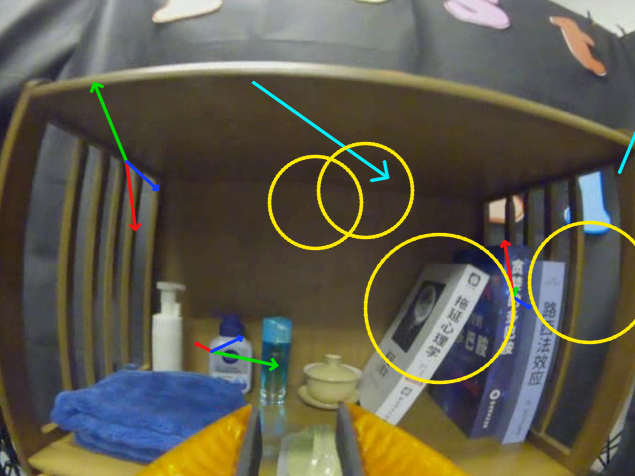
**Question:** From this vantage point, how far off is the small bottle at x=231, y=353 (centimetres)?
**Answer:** approx. 48.2 centimetres

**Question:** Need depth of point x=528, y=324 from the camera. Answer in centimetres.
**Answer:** approx. 35.3 centimetres

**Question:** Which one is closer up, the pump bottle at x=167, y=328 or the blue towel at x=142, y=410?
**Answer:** the blue towel

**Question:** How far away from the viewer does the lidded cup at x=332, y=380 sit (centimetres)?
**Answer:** approx. 44.2 centimetres

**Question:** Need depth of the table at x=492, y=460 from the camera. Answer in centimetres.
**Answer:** approx. 29.4 centimetres

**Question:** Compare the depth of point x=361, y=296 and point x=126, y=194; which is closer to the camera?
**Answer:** point x=126, y=194

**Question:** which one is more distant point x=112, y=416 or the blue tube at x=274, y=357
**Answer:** the blue tube at x=274, y=357

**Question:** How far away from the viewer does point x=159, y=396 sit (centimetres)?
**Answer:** approx. 32.3 centimetres

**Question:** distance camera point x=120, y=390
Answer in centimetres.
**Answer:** approx. 31.1 centimetres

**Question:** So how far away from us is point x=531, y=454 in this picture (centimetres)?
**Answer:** approx. 29.2 centimetres

